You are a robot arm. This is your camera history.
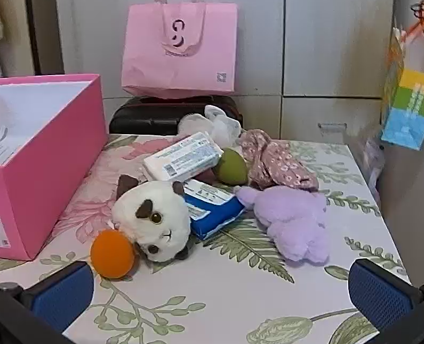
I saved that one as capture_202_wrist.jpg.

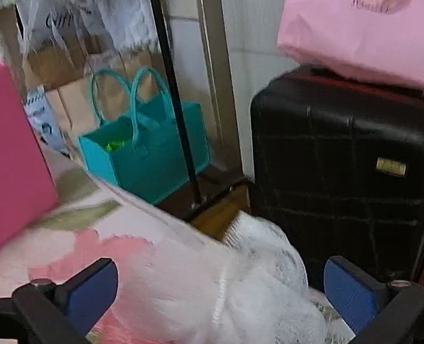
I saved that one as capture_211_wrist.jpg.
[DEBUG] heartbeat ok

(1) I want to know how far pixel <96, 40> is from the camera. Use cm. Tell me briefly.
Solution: That's 143.8 centimetres.
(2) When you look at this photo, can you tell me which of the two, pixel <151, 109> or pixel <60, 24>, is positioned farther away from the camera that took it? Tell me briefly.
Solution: The farther one is pixel <60, 24>.
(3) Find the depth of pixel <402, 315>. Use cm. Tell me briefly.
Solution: About 7.6 centimetres from the camera.
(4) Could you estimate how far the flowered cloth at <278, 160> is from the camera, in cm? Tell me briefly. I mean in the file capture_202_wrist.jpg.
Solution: I'd say 42.6 centimetres.
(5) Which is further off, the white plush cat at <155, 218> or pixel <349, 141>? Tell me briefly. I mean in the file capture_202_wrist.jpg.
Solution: Pixel <349, 141>, I'd say.
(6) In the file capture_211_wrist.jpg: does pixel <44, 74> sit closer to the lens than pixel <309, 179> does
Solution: no
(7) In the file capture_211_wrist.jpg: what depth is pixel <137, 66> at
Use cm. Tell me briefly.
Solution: 112.5 centimetres, roughly.
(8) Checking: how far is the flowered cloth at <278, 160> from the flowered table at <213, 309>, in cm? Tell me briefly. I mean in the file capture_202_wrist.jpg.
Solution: The distance is about 18.0 centimetres.
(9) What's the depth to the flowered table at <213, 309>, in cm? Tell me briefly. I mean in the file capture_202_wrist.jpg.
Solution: The camera is 32.0 centimetres from the flowered table at <213, 309>.
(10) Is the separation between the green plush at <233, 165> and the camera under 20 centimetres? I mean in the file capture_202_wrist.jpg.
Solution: no
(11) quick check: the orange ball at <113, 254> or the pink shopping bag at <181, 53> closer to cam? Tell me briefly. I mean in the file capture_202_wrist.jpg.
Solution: That's the orange ball.
